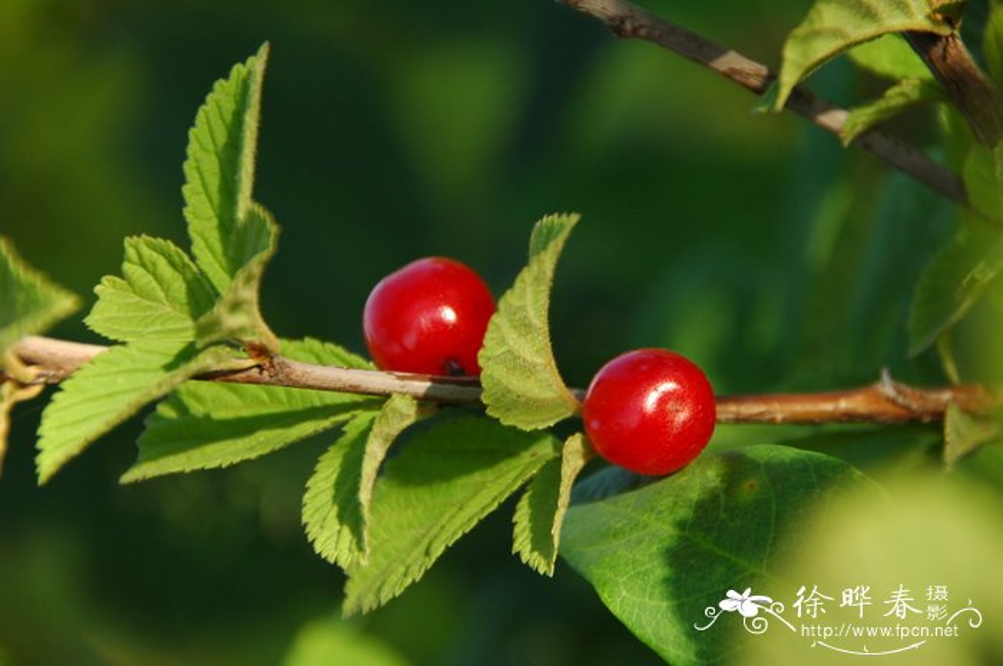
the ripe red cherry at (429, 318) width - 11 millimeters
